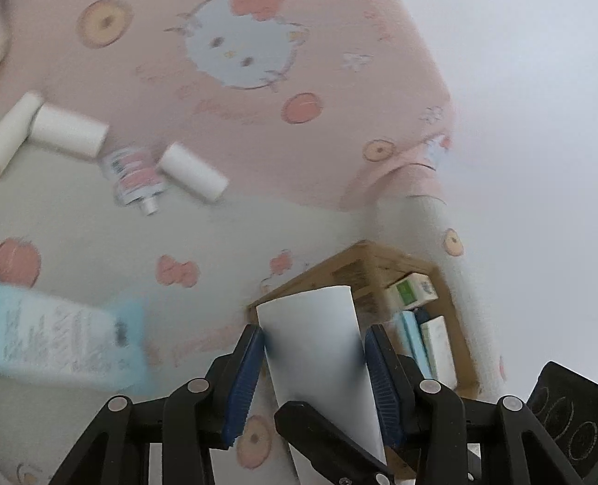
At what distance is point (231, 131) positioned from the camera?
40.9 cm

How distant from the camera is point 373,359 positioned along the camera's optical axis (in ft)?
0.311

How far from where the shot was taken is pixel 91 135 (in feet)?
0.767

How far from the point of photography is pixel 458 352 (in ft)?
1.307

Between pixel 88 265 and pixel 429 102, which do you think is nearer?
pixel 88 265

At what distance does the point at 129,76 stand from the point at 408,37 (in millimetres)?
427

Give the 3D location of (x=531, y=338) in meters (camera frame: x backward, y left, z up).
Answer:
(-0.426, -0.489, -0.197)

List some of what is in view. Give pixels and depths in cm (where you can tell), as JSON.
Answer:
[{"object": "small pink pouch", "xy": [133, 176], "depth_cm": 28.7}, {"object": "pale blue packet", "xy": [56, 345]}, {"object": "box", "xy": [372, 271], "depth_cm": 24.0}]

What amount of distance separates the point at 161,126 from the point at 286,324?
348 millimetres

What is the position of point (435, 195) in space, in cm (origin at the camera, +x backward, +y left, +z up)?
(-51.1, -26.6, 9.6)

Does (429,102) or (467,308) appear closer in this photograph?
(467,308)

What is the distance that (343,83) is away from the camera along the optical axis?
421mm

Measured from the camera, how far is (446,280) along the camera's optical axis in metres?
0.446

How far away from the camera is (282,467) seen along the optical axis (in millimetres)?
260

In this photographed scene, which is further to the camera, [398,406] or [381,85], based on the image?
[381,85]

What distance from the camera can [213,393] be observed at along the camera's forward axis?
7.2 centimetres

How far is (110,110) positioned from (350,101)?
15.16 inches

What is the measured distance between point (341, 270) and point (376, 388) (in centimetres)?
17.6
